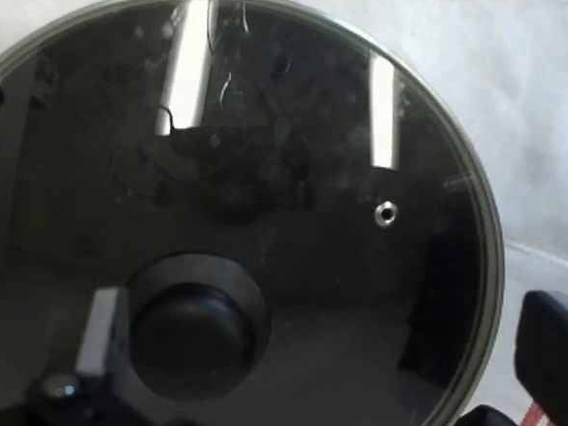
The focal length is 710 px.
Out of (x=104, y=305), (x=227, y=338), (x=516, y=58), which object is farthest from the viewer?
(x=516, y=58)

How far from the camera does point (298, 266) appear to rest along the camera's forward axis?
270 mm

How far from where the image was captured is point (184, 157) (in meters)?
0.262

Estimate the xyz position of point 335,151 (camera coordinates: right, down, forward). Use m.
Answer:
(0.018, -0.022, 0.265)

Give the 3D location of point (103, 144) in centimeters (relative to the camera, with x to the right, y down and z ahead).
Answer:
(-6.8, -2.6, 26.2)

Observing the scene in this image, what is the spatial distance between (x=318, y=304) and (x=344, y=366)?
0.030 metres

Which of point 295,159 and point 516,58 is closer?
point 295,159

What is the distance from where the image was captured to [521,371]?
0.169m

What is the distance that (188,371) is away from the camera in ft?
0.808

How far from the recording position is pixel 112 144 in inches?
10.31

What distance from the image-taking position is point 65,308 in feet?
0.893

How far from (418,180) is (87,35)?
5.28 inches

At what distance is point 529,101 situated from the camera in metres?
0.392

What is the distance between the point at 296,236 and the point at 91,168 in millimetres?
81

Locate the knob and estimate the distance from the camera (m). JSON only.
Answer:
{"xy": [193, 342], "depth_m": 0.244}

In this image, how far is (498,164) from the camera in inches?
15.80

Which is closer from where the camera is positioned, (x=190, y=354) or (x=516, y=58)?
(x=190, y=354)
